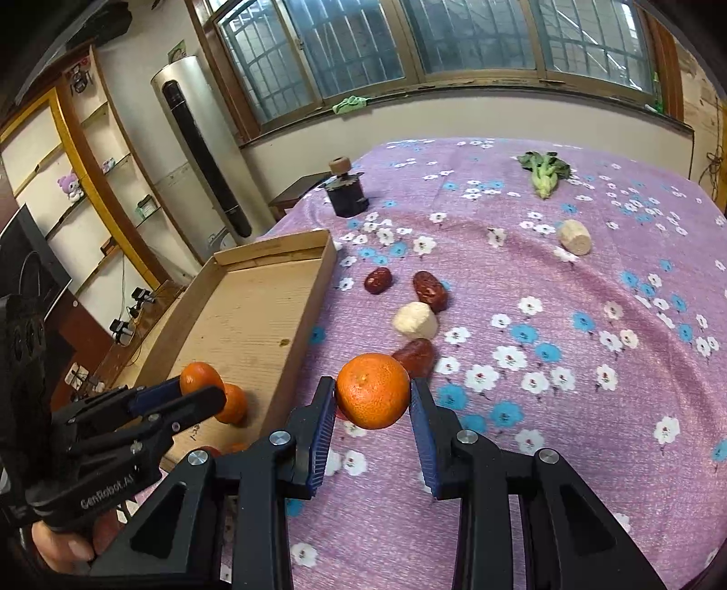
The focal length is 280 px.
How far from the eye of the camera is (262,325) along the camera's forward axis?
29.2cm

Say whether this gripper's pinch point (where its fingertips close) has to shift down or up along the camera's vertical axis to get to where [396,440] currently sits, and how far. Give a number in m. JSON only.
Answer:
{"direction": "down", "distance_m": 0.051}

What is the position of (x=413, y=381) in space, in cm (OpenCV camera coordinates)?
(1.8, 2.9, 11.5)

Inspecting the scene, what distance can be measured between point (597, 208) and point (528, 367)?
293mm

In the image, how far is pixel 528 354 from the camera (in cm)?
19.0

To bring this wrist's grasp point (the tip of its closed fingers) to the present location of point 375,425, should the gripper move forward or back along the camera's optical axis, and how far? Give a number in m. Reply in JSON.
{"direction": "back", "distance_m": 0.019}

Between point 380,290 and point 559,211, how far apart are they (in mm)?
265

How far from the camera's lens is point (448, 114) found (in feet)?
3.332

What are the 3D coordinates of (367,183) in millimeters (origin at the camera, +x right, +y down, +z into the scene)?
(-6, -252, 504)

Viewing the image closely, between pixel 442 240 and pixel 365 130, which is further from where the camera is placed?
pixel 365 130

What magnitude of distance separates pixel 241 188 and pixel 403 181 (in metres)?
1.660

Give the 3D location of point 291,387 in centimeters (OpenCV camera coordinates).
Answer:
(-6.5, 6.2, 21.8)

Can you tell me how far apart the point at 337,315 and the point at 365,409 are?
0.589ft

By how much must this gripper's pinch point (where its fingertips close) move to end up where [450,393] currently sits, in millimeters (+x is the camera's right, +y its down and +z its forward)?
(56, 21, 60)

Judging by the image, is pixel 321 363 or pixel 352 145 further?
pixel 352 145

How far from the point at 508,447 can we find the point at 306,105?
6.609 ft

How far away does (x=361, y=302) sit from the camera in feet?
0.928

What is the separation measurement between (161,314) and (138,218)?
2.320ft

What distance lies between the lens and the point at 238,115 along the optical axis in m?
1.468

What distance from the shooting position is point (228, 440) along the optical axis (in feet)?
0.671

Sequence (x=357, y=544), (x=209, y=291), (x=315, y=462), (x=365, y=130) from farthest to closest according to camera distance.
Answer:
(x=365, y=130) > (x=209, y=291) > (x=357, y=544) > (x=315, y=462)

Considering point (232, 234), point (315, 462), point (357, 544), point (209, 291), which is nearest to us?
point (315, 462)

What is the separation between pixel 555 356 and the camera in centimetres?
18.1

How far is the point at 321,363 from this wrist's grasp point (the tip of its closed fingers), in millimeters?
124

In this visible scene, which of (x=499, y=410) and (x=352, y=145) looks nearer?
(x=499, y=410)

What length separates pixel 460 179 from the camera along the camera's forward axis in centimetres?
41.8

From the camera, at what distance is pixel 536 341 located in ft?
0.640
